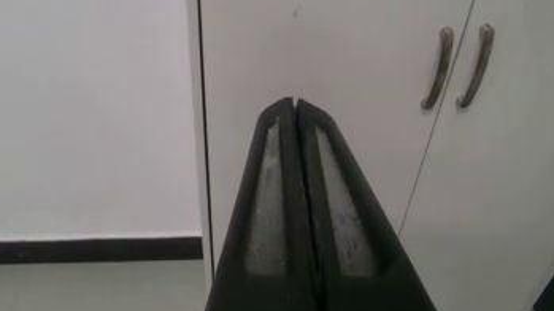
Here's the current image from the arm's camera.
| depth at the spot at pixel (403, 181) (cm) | 58 |
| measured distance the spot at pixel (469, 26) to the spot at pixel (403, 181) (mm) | 193 |
